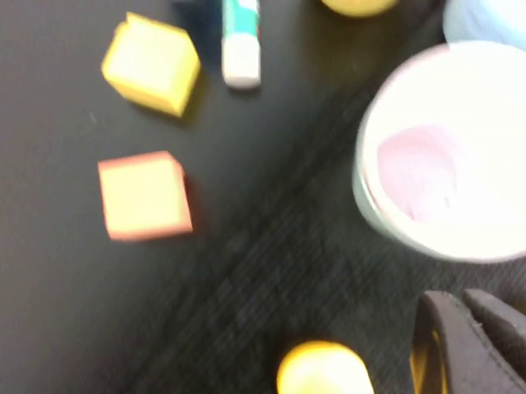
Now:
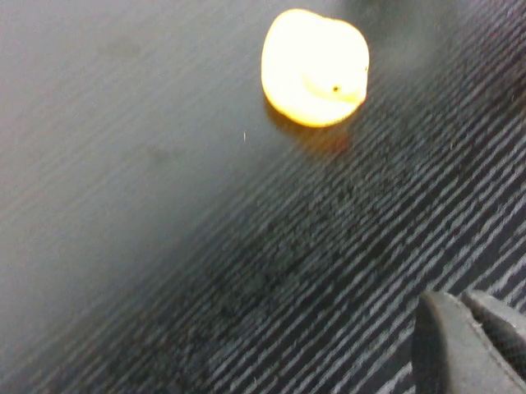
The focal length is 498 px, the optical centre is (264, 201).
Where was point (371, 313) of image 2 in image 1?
out of view
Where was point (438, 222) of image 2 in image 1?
out of view
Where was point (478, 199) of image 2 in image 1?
out of view
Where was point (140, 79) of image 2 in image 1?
out of view
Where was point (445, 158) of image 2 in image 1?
out of view
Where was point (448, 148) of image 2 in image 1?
out of view
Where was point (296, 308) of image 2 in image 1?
on the gripper
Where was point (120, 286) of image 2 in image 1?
out of view
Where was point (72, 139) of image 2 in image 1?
out of view
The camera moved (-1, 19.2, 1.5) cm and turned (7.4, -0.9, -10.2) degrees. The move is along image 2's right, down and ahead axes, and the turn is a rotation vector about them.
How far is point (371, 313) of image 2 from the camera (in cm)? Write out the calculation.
In image 1: out of view, so can't triangulate
Depth ≈ 20.5 cm
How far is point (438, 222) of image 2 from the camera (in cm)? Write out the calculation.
In image 1: out of view, so can't triangulate
Depth ≈ 21.7 cm
